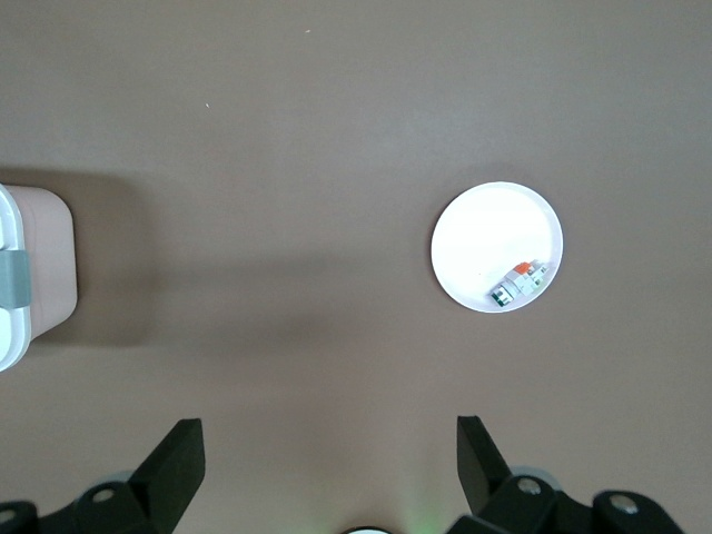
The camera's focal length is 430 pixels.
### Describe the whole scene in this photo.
A plain grey-brown surface is seen from above, with a round white plate on the right holding a small white item with orange and green parts. A white container with a grey-blue clip is partly visible at the left edge. Two black gripper fingers reach in from the bottom.

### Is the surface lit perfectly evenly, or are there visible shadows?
There are visible shadows

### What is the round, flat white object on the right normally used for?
Serving or holding food

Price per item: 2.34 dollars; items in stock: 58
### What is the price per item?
2.34 dollars

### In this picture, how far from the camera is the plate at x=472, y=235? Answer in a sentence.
The plate at x=472, y=235 is at a depth of 24.1 in.

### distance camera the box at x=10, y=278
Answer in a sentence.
Measured from the camera, the box at x=10, y=278 is 18.2 in away.

